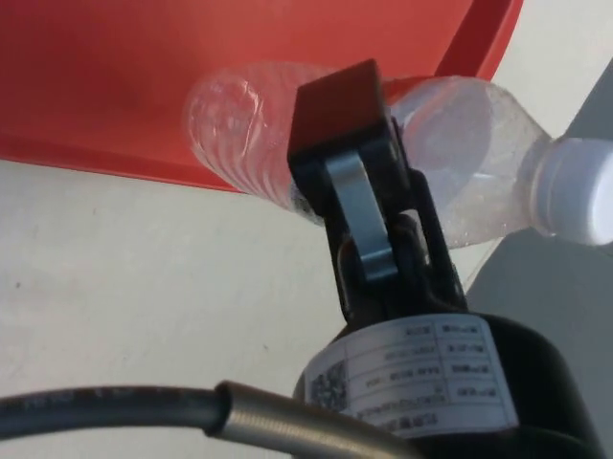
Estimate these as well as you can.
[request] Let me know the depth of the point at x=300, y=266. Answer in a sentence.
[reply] Judging by eye, the point at x=300, y=266 is 21.1 inches from the camera.
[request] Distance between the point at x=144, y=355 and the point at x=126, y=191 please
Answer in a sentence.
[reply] The distance from the point at x=144, y=355 to the point at x=126, y=191 is 6.5 inches.
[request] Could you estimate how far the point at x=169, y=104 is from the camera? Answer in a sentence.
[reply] The scene depth at the point at x=169, y=104 is 14.7 inches.
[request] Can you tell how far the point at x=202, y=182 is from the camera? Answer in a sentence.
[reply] In this image, the depth of the point at x=202, y=182 is roughly 15.9 inches.
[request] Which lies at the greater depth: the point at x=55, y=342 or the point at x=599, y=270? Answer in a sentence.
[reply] Of the point at x=55, y=342 and the point at x=599, y=270, the more remote from the camera is the point at x=599, y=270.
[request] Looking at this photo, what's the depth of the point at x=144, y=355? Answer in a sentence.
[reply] The point at x=144, y=355 lies at roughly 19.5 inches from the camera.
